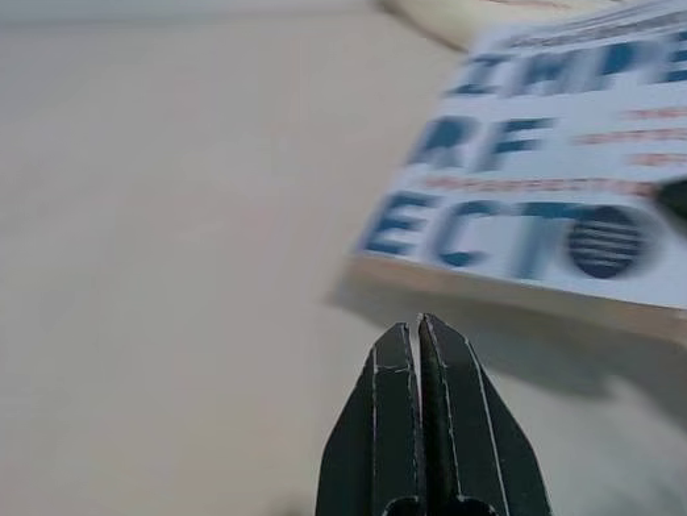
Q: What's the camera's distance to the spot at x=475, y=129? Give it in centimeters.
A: 27.1 cm
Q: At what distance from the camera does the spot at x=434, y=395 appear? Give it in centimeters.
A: 8.0 cm
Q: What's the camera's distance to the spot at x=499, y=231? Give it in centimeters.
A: 21.9 cm
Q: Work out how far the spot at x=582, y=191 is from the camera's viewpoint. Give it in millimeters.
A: 211 mm
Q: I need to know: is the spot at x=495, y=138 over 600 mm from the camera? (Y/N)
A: N
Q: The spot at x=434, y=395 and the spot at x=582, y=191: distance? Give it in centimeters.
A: 16.1 cm
